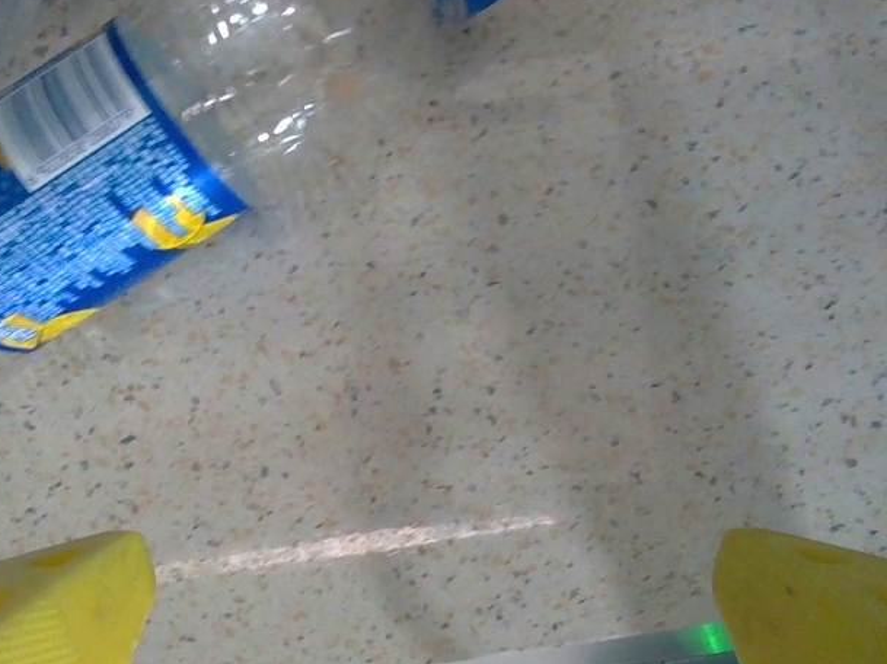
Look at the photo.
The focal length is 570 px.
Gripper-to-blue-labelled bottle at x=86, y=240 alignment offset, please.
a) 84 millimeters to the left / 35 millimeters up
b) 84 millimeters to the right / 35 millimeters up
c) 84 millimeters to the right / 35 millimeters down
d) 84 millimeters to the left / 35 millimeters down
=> a)
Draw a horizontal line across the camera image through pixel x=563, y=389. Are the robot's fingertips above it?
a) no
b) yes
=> a)
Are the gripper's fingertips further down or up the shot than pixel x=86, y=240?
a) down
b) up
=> a)
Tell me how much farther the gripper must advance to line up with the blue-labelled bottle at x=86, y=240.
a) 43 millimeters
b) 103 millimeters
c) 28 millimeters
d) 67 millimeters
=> d)
